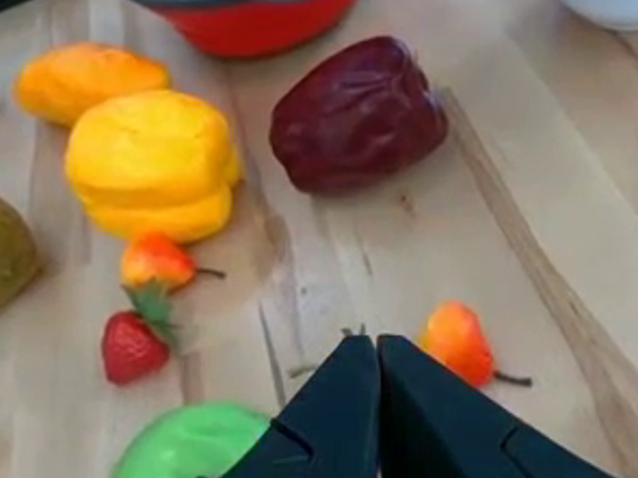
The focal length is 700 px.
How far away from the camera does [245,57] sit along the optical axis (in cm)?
45.6

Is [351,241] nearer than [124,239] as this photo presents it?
Yes

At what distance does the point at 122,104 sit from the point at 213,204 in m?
0.068

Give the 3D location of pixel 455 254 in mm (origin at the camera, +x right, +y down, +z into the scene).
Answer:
(62, 7, 324)

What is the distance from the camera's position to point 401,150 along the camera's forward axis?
33.1cm

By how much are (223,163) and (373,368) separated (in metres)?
0.276

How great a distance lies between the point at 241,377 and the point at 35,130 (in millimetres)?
270

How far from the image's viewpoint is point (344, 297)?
1.074ft

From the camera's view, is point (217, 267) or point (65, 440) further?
point (217, 267)

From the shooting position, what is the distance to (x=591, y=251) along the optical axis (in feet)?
1.000

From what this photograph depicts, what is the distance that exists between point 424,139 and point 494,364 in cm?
11.2

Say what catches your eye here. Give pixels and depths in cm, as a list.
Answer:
- green apple (187, 459): 22.8 cm
- small orange fruit (455, 340): 27.1 cm

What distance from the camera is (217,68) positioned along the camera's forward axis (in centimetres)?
46.7

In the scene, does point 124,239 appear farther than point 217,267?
Yes

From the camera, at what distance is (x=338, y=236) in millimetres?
351

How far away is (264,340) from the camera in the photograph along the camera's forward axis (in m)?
0.325

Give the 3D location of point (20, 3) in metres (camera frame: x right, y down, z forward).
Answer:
(-0.258, -0.204, 0.613)

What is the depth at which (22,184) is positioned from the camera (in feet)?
1.483
